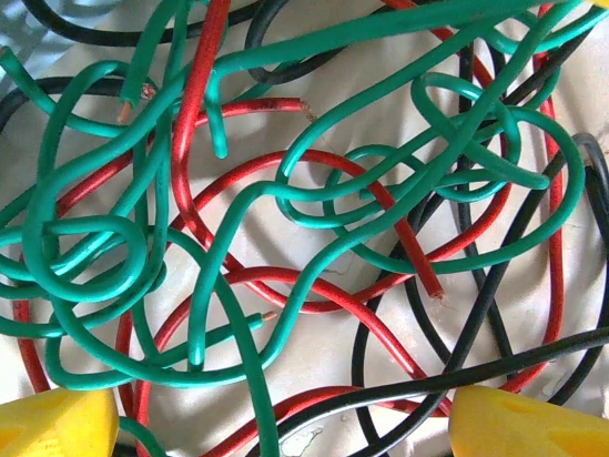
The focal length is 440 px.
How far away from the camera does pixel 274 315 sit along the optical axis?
111mm

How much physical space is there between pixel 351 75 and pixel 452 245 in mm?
54

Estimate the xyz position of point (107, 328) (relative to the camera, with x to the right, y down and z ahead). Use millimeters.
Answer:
(-50, 25, 106)

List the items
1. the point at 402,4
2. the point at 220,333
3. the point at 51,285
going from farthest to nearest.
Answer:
the point at 402,4
the point at 220,333
the point at 51,285

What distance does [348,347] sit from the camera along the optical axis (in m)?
0.120

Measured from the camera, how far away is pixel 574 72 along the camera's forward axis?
0.457 feet

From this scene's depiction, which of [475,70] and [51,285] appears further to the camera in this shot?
[475,70]

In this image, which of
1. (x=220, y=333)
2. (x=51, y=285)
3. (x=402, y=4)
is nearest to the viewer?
(x=51, y=285)

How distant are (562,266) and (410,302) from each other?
5.2cm

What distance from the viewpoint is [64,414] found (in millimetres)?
72

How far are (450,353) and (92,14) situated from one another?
128 millimetres

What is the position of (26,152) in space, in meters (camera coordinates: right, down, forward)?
(-0.069, -0.019, 0.104)

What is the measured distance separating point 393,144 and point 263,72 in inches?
1.61

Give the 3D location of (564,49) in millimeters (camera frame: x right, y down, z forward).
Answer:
(68, -47, 120)

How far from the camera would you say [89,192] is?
103 millimetres

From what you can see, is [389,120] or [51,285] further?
[389,120]

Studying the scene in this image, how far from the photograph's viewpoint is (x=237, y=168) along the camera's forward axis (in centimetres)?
11.3

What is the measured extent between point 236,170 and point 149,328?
0.147ft

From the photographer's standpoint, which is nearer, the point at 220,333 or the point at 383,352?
the point at 220,333

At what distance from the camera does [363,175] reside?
0.108m

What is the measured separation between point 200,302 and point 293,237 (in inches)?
1.66

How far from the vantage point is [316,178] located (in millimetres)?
120

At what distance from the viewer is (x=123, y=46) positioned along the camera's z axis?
0.347ft
